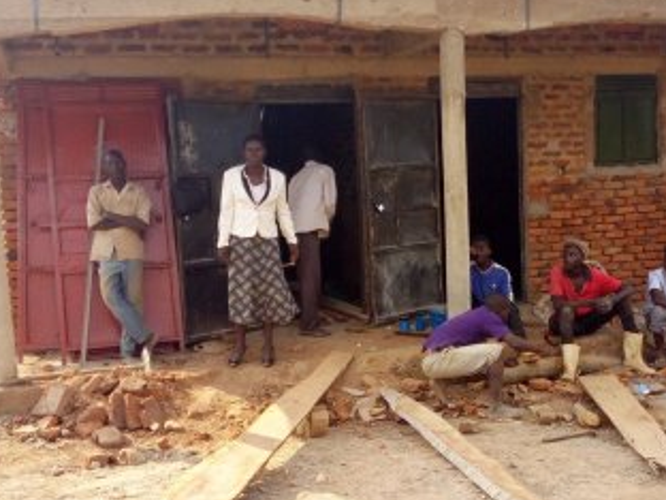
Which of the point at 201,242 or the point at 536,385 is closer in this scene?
the point at 536,385

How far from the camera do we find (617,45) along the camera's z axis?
29.1 ft

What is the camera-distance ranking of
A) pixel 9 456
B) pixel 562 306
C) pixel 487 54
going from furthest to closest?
pixel 487 54, pixel 562 306, pixel 9 456

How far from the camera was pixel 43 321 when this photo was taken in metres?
7.70

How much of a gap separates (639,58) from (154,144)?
177 inches

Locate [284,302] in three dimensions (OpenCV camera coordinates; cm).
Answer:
(-33, 37, 694)

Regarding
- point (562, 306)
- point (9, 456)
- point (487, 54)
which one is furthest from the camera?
point (487, 54)

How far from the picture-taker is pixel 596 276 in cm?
714

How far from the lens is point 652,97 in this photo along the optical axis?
29.7 ft

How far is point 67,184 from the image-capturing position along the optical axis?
7688 millimetres

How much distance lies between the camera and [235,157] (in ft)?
26.3

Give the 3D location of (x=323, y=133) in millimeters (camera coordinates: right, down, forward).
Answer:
(-89, -1174, 9935)

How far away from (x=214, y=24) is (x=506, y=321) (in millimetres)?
3324

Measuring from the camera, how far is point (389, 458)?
555 centimetres

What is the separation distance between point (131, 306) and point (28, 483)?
2059 millimetres

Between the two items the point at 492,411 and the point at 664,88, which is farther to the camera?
the point at 664,88

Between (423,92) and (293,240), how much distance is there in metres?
2.27

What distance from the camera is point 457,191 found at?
701 cm

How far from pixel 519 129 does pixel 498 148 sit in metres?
1.92

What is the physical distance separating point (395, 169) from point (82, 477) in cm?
391

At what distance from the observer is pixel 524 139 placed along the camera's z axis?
28.5ft

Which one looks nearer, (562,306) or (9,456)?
(9,456)

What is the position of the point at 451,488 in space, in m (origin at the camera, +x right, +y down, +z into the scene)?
(0.62, 1.25, 5.05)
